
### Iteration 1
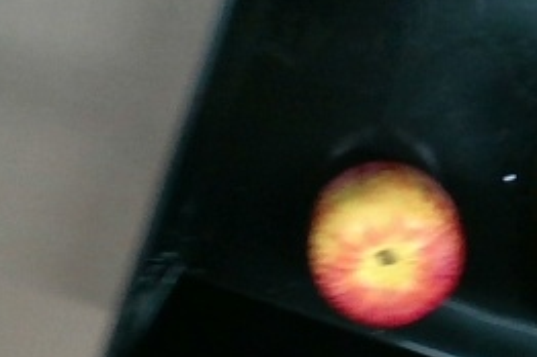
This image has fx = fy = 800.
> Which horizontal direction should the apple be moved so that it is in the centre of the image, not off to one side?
left

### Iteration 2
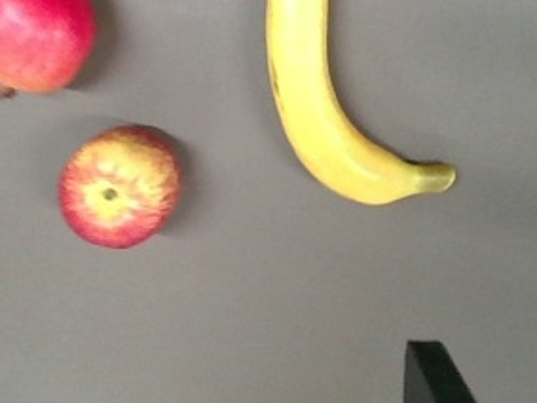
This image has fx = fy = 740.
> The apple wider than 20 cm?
no
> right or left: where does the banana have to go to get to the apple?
left
